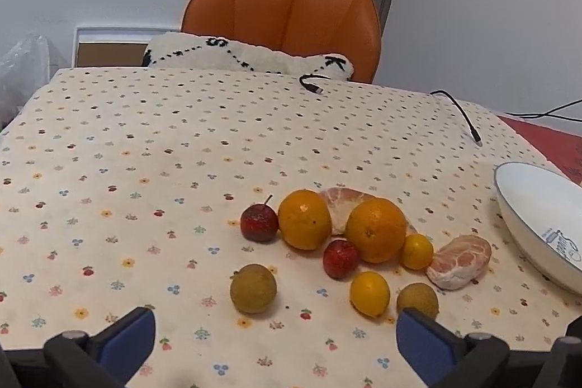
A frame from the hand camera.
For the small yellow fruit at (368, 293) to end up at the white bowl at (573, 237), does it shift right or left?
right
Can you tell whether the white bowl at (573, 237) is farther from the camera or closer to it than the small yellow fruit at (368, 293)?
farther
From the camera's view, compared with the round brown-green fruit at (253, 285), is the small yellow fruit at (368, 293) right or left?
right
